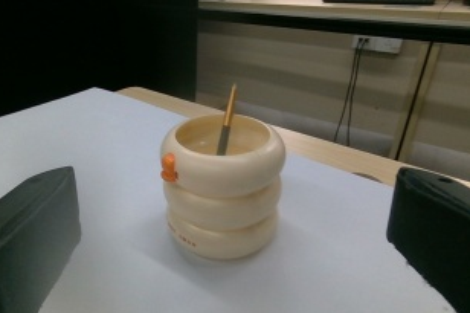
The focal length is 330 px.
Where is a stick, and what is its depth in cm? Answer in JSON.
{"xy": [226, 118], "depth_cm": 29.9}
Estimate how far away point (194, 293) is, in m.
0.254
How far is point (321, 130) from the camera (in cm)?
155.9
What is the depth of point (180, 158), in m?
0.247
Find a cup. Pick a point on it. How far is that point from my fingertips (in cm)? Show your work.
Where the fingertips would meet: at (230, 182), depth ≈ 11.2 cm
Cup: at (222, 185), depth ≈ 23.8 cm
Forward = object depth − fingertip depth = 23.8 − 11.2 = 12.6 cm
Right of the fingertips ≈ 0.4 cm
Down from the fingertips ≈ 1.2 cm
Total distance = √(forward² + right² + down²) = √(12.6² + 0.4² + 1.2²) = 12.7 cm
